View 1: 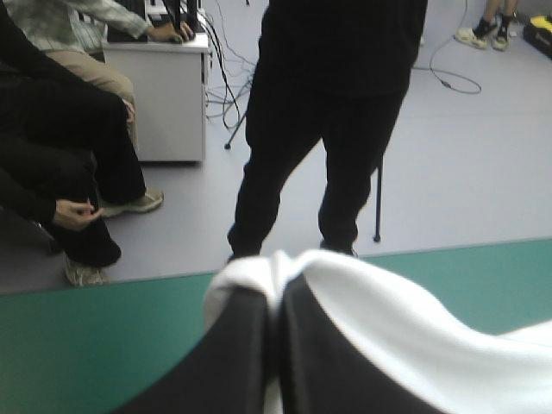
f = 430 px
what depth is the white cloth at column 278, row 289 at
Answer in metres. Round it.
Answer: 0.1 m.
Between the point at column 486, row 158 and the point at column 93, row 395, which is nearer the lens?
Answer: The point at column 93, row 395.
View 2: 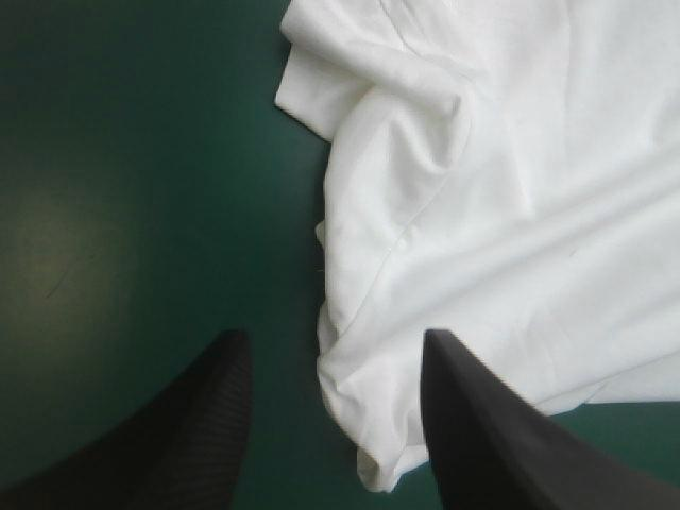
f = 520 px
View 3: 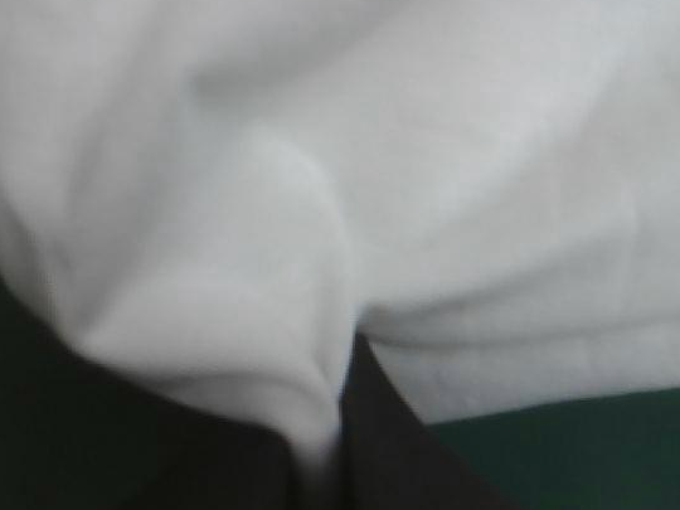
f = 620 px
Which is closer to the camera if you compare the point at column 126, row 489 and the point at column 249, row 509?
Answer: The point at column 249, row 509.
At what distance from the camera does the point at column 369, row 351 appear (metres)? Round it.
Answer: 0.1 m.
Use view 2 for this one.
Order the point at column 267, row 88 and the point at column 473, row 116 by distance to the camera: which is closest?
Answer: The point at column 473, row 116.
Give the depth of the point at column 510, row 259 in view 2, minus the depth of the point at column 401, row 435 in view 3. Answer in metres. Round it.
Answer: 0.2 m.
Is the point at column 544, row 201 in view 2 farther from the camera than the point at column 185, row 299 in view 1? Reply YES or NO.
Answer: NO.
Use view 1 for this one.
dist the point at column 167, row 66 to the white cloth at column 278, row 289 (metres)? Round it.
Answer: 1.8 m.
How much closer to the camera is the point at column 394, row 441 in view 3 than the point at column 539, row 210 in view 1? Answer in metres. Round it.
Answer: 1.9 m.
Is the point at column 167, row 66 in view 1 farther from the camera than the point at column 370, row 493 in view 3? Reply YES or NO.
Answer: YES.
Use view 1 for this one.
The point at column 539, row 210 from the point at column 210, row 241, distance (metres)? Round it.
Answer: 1.5 m.
